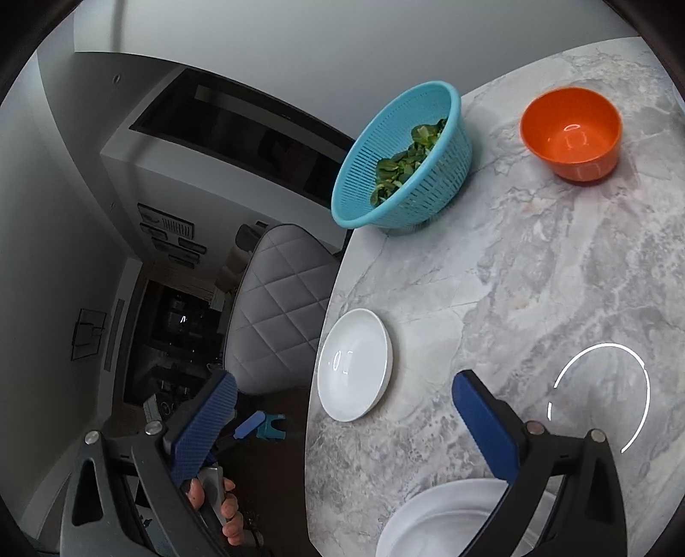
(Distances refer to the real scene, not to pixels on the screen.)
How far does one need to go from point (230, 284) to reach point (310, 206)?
5.983 ft

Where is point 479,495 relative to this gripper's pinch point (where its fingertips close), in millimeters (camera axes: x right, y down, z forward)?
(98, 111, 2)

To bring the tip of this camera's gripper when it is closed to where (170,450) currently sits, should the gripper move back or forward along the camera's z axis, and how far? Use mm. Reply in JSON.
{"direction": "back", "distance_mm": 72}

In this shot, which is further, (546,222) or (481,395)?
(546,222)

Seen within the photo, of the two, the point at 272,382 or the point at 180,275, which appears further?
the point at 180,275

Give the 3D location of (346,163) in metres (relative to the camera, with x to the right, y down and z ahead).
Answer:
(0.005, -0.227, 0.408)

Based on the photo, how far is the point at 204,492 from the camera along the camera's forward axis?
216mm

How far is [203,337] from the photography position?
3943 millimetres

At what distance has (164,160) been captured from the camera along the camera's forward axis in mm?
1409

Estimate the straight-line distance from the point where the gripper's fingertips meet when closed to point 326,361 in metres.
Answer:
0.27

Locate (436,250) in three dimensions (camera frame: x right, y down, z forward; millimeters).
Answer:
(110, -54, 297)

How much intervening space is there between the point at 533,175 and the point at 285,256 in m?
0.60

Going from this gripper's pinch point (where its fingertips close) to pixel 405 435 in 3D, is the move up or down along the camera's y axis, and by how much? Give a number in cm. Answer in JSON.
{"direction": "down", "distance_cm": 11.1}

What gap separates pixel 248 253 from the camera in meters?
2.10

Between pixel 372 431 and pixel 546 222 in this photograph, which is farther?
pixel 372 431

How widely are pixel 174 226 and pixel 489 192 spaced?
2.82 meters

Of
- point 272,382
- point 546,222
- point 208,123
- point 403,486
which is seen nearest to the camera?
point 546,222

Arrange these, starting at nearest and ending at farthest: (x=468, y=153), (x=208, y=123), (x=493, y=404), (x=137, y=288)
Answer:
(x=493, y=404) → (x=468, y=153) → (x=208, y=123) → (x=137, y=288)

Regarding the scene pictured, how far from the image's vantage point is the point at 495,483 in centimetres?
12.7

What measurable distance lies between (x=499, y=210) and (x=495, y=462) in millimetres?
247

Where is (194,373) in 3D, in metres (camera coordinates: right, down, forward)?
(-2.503, 1.294, 3.724)

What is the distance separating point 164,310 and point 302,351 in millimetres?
4174

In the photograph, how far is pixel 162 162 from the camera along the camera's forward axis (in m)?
1.40

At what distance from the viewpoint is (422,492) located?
170mm

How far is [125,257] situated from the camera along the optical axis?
309.8 cm

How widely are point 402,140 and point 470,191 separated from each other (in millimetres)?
189

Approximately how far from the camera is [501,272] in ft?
0.70
